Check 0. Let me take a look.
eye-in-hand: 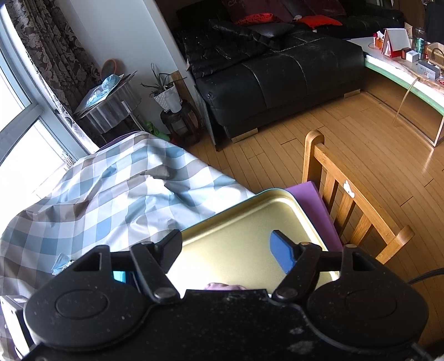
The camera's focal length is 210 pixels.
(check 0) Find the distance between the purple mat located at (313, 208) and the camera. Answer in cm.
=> 32.2
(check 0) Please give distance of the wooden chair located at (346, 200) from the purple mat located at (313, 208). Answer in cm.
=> 6.4
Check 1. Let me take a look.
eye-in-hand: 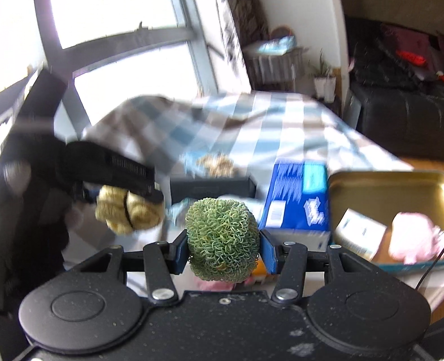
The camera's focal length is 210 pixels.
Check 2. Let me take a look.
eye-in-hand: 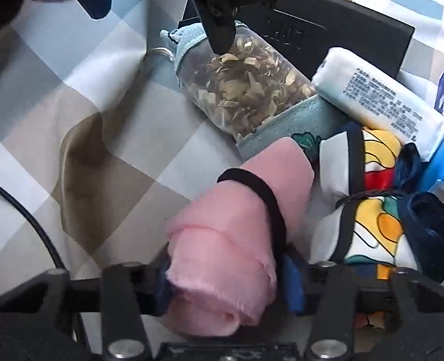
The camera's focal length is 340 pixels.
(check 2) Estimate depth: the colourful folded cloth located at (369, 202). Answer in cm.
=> 13.6
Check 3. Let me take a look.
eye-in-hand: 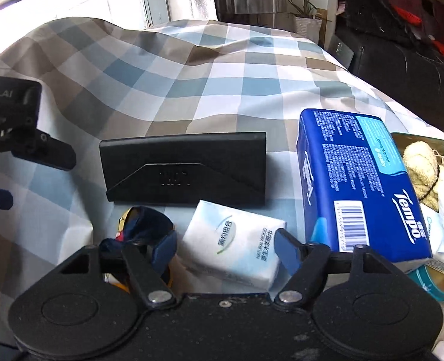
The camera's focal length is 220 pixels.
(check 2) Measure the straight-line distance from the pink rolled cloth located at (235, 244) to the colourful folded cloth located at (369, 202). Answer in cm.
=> 6.5
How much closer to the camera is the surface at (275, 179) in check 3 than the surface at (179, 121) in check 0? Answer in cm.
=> 92.4
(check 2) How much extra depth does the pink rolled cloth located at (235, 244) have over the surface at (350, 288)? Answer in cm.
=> 3.0
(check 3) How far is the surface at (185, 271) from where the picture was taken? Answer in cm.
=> 17.0
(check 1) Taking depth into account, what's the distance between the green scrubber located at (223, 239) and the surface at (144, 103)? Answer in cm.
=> 56.2
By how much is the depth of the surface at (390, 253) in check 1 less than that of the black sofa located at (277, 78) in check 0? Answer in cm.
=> 65.2
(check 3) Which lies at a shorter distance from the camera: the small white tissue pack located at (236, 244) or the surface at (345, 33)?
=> small white tissue pack located at (236, 244)
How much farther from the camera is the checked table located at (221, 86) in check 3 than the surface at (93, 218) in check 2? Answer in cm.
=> 17.1
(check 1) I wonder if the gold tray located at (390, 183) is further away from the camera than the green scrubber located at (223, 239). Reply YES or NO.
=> YES
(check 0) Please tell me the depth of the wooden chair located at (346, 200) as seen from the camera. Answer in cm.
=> 27.0
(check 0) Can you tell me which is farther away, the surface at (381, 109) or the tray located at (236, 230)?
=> surface at (381, 109)
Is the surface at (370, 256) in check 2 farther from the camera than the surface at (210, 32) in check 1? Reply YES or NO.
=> NO
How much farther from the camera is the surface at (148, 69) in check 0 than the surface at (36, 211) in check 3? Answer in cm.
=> 79.7
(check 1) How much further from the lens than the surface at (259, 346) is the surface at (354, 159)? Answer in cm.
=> 37.1
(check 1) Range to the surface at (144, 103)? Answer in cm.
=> 55.6
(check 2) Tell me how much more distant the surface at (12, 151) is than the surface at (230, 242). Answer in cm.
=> 8.2
